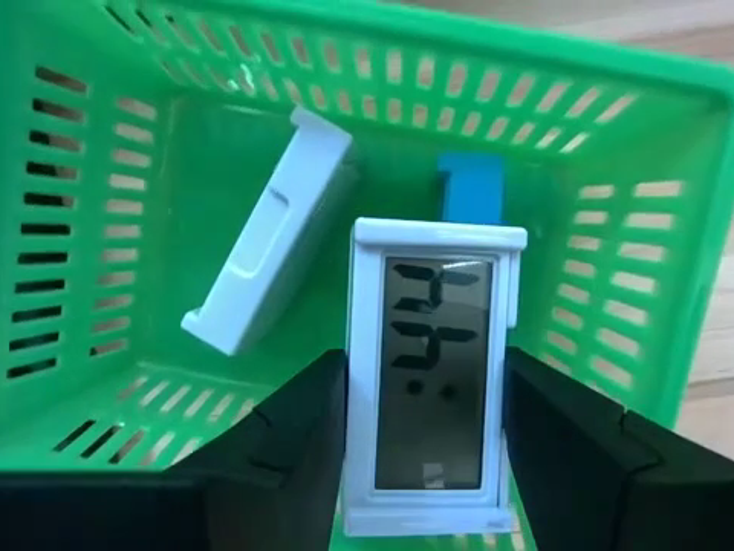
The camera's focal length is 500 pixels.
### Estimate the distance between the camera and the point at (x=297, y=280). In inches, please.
5.8 in

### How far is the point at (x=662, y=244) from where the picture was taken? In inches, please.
4.0 in

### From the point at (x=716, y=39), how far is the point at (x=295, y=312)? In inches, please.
5.7 in

